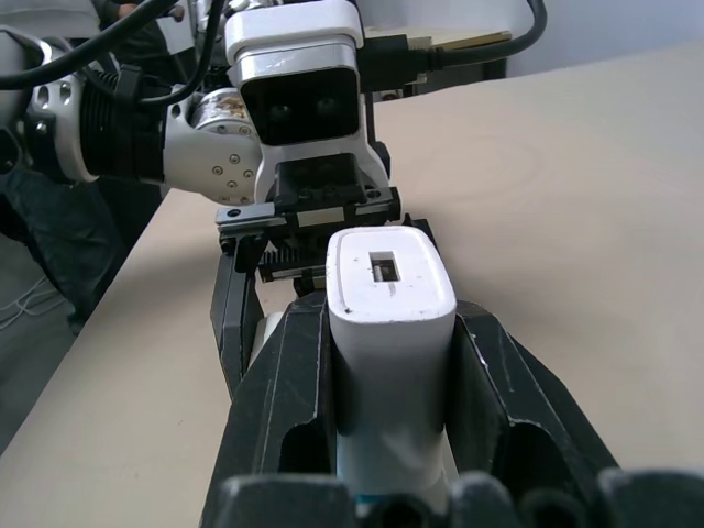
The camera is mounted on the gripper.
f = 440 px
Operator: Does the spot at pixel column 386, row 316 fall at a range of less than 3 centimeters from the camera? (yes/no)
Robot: No
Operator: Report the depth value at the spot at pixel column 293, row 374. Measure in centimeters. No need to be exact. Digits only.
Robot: 7
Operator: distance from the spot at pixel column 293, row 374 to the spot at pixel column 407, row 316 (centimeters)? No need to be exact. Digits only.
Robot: 2
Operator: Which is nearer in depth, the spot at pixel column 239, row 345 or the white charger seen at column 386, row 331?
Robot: white charger seen at column 386, row 331
